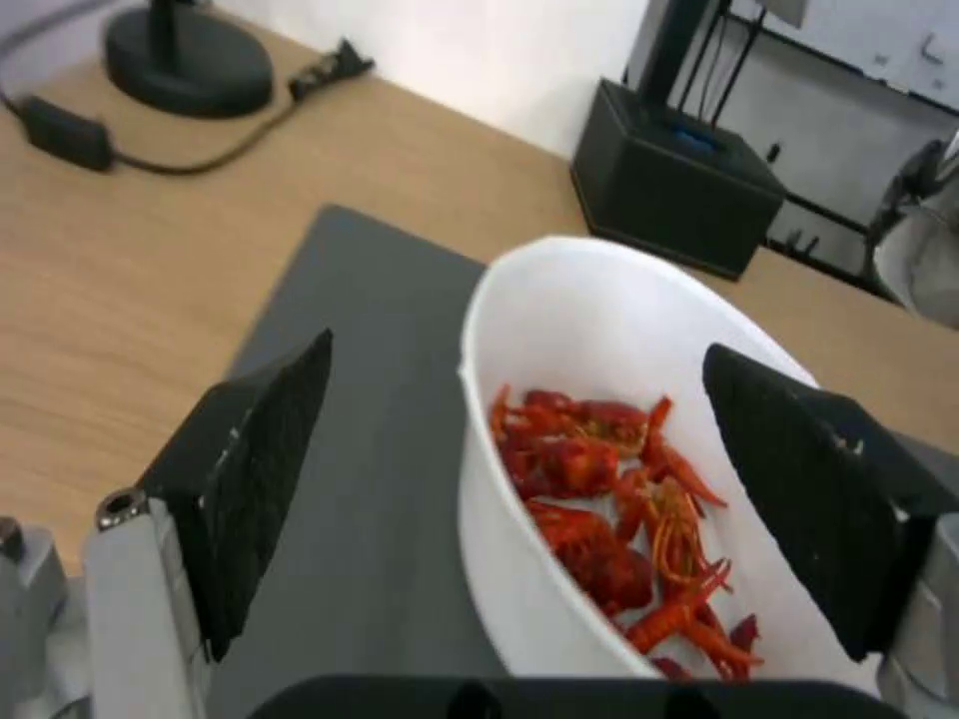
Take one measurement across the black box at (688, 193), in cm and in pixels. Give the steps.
Real size ≈ 22.8 cm
Endpoints: (578, 147), (767, 227)
Size in pixels = √((767 − 578)² + (227 − 147)²) = 205 px
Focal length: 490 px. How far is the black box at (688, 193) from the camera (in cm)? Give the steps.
Distance from the camera = focal length × real size / size in pixels = 490 × 22.8 / 205 = 54.5 cm
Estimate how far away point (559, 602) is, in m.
0.177
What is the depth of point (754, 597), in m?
0.288
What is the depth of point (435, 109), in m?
0.641
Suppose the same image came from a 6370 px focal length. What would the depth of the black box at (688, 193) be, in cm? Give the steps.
Distance from the camera = focal length × real size / size in pixels = 6370 × 22.8 / 205 = 708.5 cm
